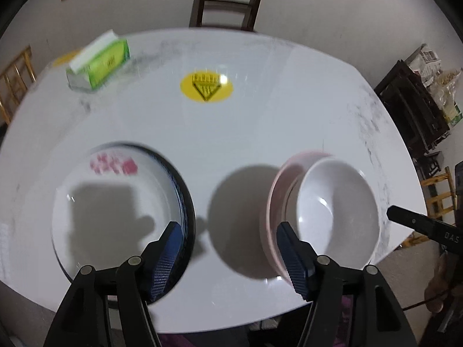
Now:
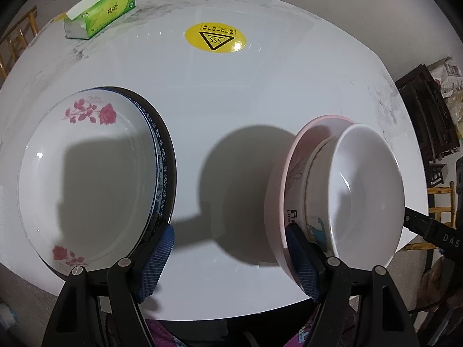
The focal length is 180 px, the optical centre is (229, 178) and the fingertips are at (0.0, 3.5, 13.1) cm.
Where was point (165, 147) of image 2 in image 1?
[182, 191]
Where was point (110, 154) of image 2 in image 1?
[135, 198]
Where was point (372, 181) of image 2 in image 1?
[347, 197]
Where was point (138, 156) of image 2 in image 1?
[161, 200]
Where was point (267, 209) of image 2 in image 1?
[262, 236]
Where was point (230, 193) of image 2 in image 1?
[232, 224]
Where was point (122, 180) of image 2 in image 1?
[148, 218]
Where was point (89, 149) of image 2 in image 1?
[116, 195]
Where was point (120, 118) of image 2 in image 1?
[141, 169]
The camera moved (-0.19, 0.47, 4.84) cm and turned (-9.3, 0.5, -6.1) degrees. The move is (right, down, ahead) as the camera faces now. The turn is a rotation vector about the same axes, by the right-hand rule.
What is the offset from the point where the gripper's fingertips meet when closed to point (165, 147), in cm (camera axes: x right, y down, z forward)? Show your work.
Match in image 1: (182, 191)
Lens distortion: too large to triangulate
Estimated depth: about 13.6 cm
Right of the camera: about -5.1 cm
Down from the camera: about -2.5 cm
From the fingertips = (right, down, depth) - fingertips = (-5.1, -2.5, 13.6) - (0.0, 3.5, 13.1) = (-5.1, -6.0, 0.5) cm
Is that point where the fingertips would close? no
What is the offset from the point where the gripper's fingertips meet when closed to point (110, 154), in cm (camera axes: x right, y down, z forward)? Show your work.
Match in image 1: (135, 198)
Lens distortion: too large to triangulate
Estimated depth: about 14.4 cm
Right of the camera: about -11.4 cm
Down from the camera: about -2.3 cm
From the fingertips = (right, down, depth) - fingertips = (-11.4, -2.3, 14.4) - (0.0, 3.5, 13.1) = (-11.4, -5.8, 1.3) cm
Is that point where the fingertips would close? no
